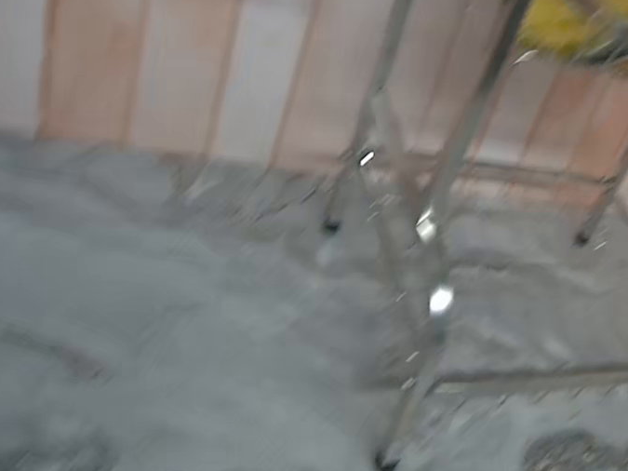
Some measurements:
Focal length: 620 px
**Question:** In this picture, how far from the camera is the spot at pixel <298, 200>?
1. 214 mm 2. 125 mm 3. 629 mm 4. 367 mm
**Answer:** 3

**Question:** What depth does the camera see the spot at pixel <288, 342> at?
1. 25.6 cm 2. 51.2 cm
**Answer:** 2

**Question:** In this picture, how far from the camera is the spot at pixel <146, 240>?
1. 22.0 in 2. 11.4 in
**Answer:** 1

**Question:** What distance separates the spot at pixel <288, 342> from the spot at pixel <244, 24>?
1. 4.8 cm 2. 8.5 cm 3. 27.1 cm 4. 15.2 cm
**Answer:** 3

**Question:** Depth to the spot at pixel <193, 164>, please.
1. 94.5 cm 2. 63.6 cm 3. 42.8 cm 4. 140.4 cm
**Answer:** 2

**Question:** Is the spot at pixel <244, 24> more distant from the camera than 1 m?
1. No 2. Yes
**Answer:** 1

